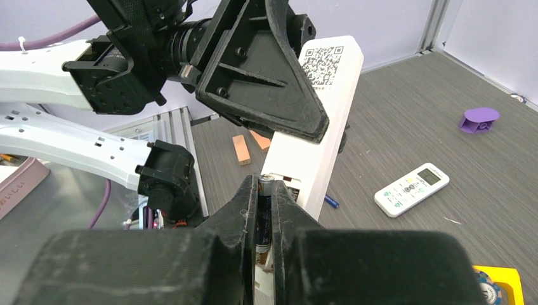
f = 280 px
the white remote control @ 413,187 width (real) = 5.1 cm
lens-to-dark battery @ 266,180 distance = 13.6 cm
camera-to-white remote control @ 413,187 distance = 46.1 cm
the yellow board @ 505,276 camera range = 36.3 cm
